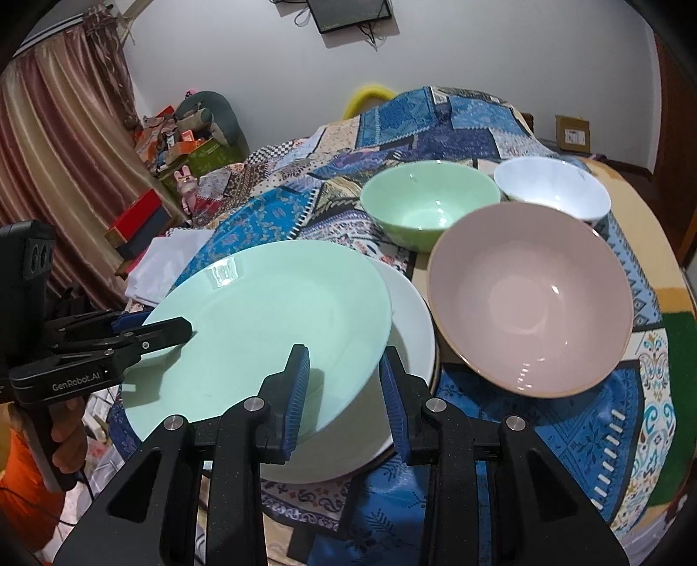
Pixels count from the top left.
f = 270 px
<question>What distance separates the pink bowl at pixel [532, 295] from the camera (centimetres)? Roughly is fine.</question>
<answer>18</answer>
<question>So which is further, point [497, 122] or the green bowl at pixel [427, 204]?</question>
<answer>point [497, 122]</answer>
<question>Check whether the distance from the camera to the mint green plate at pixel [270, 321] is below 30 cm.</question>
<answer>Yes</answer>
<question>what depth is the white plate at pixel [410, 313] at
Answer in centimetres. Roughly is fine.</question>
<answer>19</answer>
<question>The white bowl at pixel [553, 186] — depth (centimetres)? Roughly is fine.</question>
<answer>24</answer>
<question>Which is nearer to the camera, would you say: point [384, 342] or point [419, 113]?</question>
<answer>point [384, 342]</answer>
